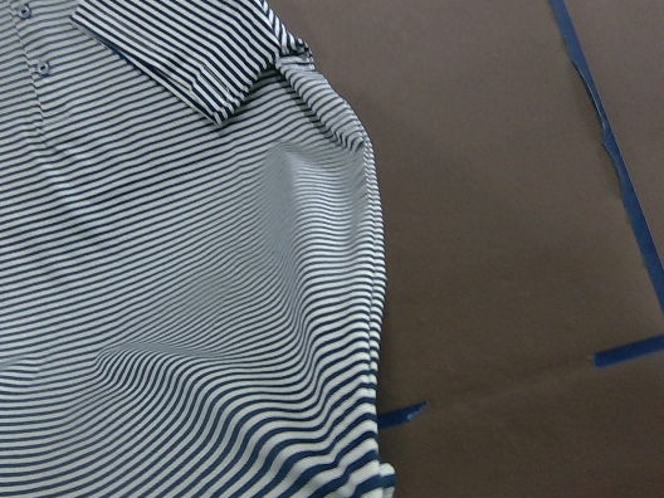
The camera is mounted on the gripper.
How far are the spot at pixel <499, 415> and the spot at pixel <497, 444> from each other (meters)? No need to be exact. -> 0.02 m.
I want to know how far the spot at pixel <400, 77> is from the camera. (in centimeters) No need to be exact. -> 43 cm.
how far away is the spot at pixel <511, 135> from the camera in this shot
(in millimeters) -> 422 mm.
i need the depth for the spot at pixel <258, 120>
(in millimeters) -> 441 mm.
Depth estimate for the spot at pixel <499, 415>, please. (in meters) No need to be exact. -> 0.41 m.
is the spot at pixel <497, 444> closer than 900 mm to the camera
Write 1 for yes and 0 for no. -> 1
